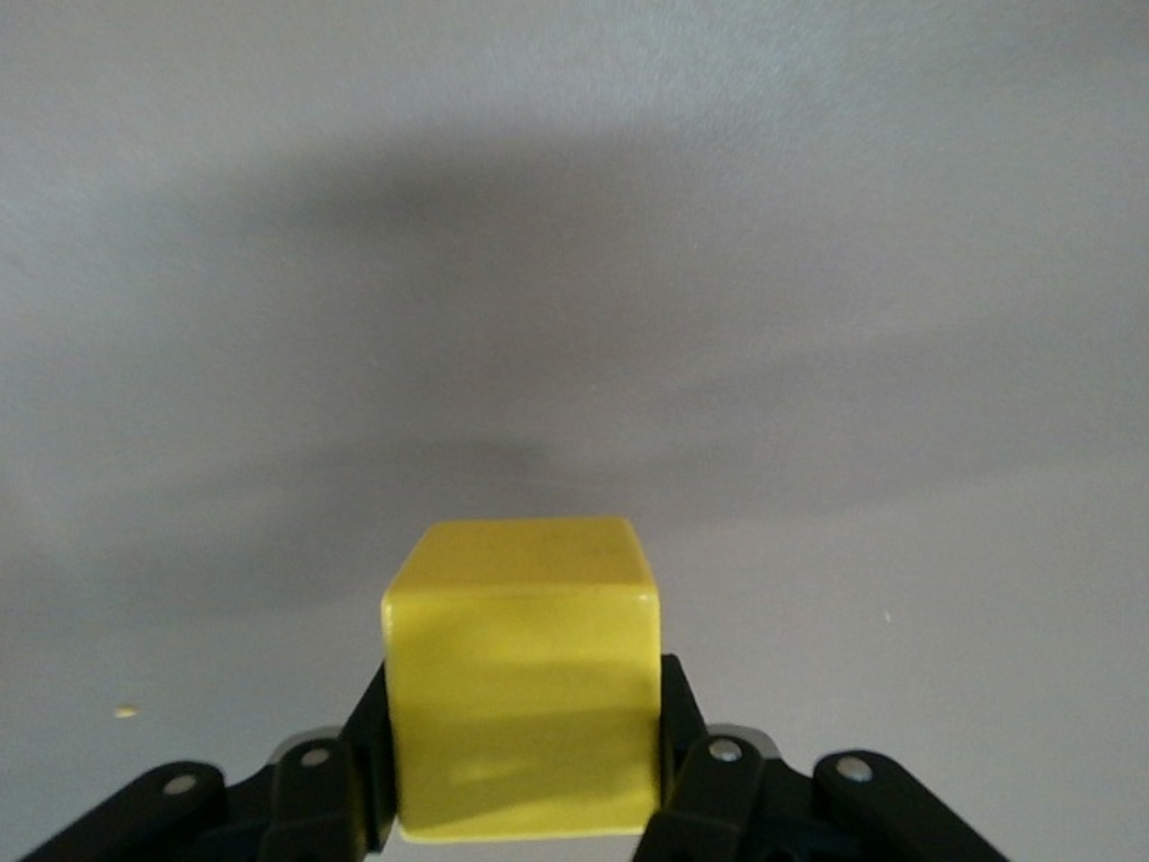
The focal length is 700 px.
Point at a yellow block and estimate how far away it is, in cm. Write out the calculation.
Position in the image: (521, 624)
Edge pixels: (389, 684), (658, 673)
Span in pixels = √((658 - 389)² + (684 - 673)²) = 269 px
True span ≈ 4.7 cm
Depth = focal length × true span / span in pixels = 700 × 4.7 / 269 = 12.2 cm
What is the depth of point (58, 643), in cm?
27.9
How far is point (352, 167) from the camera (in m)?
0.206
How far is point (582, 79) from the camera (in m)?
0.196
